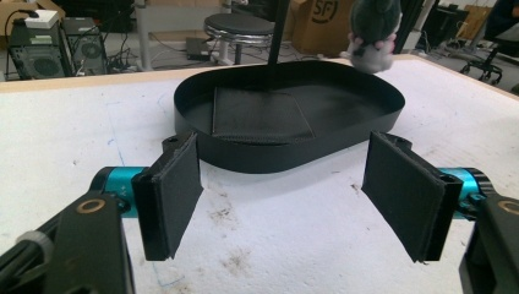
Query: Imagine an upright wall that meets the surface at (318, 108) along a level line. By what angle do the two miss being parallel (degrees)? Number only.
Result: 88
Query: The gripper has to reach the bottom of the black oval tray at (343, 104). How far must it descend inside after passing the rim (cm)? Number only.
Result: 3
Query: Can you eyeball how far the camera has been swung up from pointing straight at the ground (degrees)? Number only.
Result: 54
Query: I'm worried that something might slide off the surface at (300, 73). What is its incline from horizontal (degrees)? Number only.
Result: 76
